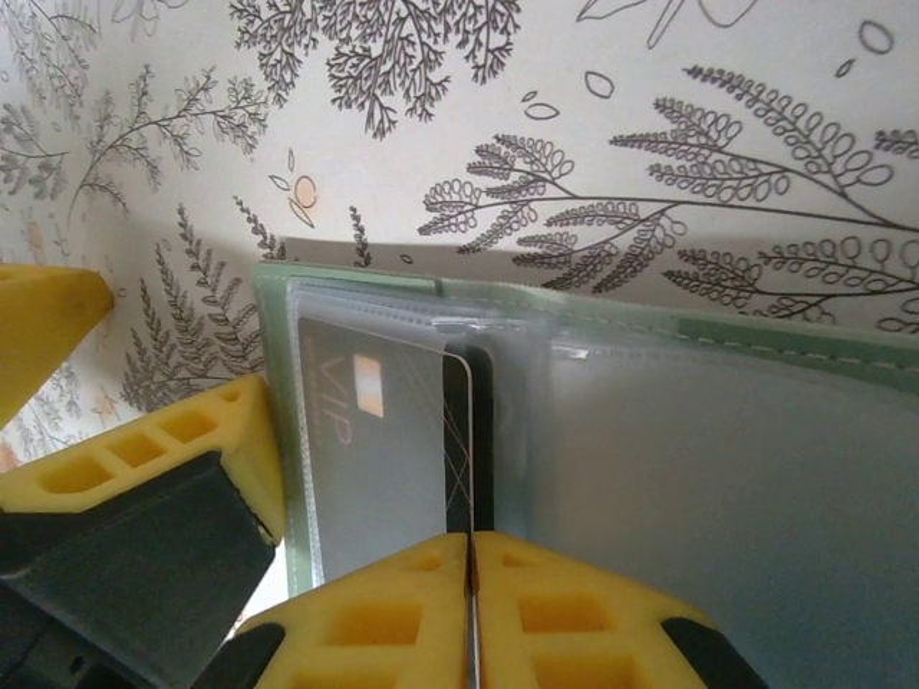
the card holder seen at [806, 350] depth from viewpoint (inches): 2.9
end effector lateral offset to the card holder seen at [806, 350] (inches; count right as positive): +1.7
